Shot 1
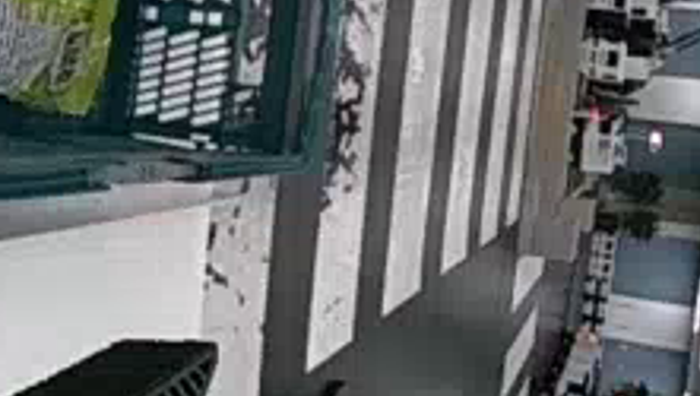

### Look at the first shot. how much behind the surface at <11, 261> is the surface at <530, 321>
Around 7.44 m.

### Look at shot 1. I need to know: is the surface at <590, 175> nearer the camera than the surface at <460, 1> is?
No.

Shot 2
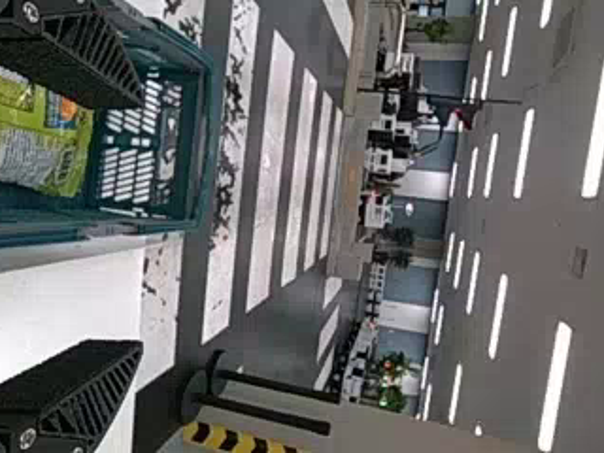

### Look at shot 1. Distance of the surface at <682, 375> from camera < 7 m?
No.

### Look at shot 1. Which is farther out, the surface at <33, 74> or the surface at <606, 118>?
The surface at <606, 118>.

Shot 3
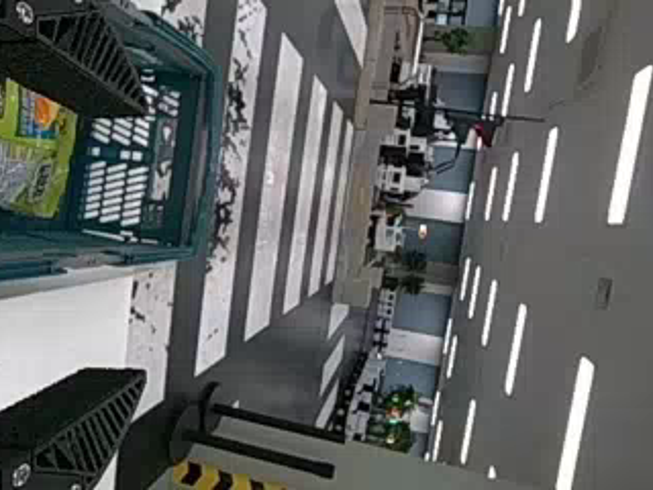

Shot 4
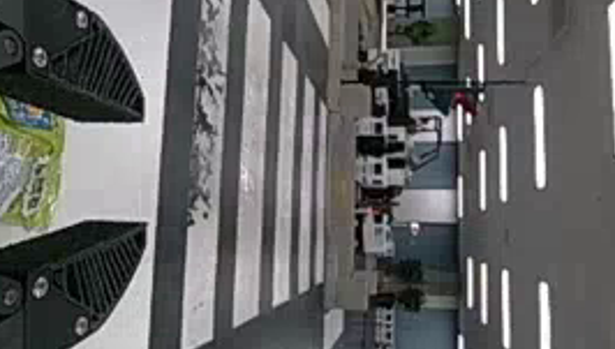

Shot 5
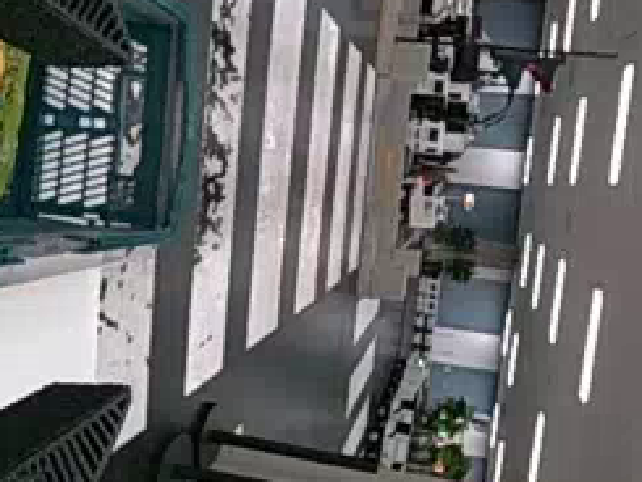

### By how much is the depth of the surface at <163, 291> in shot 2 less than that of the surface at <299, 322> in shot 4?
2.92 m.

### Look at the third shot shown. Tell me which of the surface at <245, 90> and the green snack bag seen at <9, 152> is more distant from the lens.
The surface at <245, 90>.

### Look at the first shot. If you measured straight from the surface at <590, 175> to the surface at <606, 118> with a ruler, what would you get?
Around 0.94 m.

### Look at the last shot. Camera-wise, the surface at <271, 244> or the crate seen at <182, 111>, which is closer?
The crate seen at <182, 111>.

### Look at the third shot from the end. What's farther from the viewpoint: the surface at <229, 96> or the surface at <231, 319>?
The surface at <231, 319>.

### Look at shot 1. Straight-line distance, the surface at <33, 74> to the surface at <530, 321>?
Around 7.99 m.

